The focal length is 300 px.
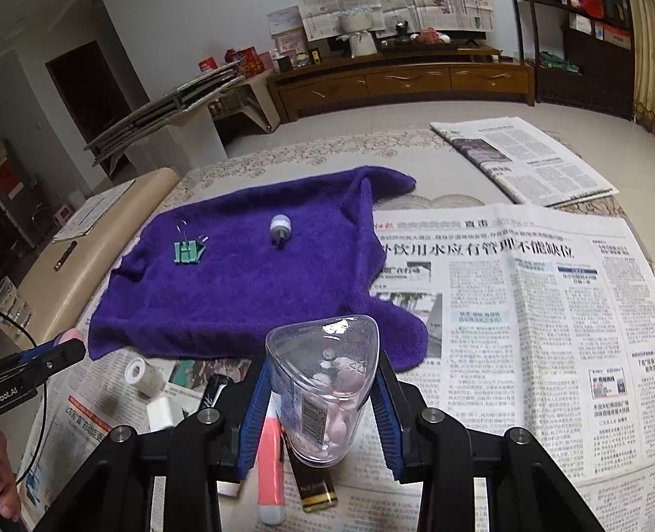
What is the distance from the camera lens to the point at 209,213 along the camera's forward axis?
0.395 m

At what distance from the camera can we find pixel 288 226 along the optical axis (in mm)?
317

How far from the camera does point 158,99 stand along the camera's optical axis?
108.5 centimetres

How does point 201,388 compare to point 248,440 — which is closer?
point 248,440

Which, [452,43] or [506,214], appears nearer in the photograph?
[506,214]

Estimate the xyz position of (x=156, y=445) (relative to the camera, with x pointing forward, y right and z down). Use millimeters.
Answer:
(59, -45, 47)

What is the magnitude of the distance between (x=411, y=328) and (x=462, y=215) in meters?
0.155

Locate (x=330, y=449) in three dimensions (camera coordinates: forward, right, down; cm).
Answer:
(10.3, 0.2, 7.3)

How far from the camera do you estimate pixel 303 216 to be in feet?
1.148

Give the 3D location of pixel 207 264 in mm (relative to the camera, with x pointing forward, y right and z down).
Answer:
(337, -143, -3)

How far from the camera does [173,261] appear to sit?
0.365 metres

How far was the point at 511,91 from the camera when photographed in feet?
4.763

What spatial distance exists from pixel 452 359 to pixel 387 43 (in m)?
2.024

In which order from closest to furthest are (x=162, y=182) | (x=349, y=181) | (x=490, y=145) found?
(x=349, y=181), (x=490, y=145), (x=162, y=182)

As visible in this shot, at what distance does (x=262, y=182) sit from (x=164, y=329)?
0.296 meters

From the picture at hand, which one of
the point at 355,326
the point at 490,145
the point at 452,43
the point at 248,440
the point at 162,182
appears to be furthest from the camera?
the point at 452,43

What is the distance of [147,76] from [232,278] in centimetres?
319.6

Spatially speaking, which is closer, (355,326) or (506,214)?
(355,326)

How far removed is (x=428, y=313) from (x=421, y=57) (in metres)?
2.018

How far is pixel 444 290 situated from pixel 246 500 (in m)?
0.223

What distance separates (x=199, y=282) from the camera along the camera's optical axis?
0.317m

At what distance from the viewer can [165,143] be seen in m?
1.317

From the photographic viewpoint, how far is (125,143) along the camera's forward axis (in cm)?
124.5
